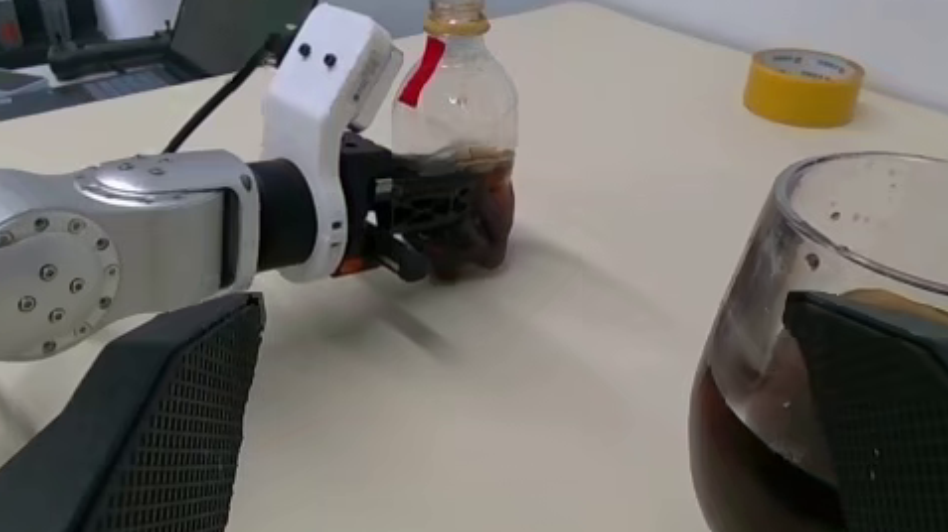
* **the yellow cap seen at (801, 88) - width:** 3.3 inches.
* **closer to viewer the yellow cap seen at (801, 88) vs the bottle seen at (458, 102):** The bottle.
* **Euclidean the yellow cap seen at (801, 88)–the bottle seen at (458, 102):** 14.4 inches.
